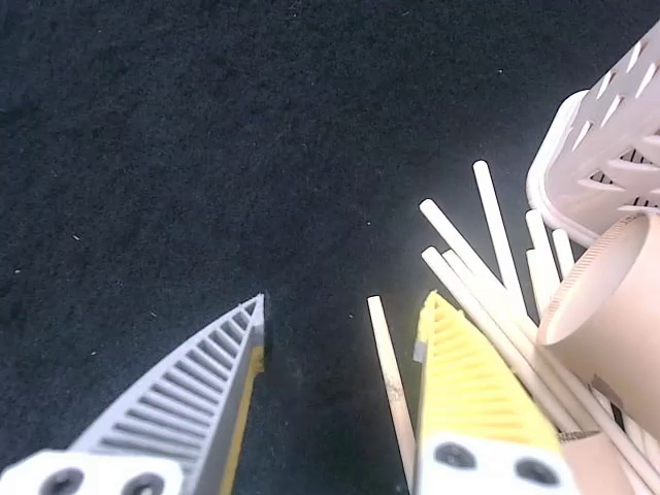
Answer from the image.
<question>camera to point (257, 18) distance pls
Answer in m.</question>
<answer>0.222 m</answer>
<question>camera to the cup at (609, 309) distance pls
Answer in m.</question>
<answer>0.126 m</answer>
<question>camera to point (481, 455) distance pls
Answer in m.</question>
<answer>0.073 m</answer>
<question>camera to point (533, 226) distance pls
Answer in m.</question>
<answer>0.199 m</answer>
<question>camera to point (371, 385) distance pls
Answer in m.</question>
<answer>0.170 m</answer>
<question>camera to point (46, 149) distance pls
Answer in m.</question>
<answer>0.189 m</answer>
